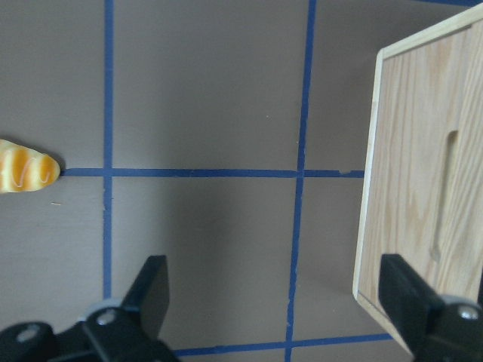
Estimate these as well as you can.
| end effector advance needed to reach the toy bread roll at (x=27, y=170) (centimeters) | 18.6 |
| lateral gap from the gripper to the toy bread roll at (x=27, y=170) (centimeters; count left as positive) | +23.1 |
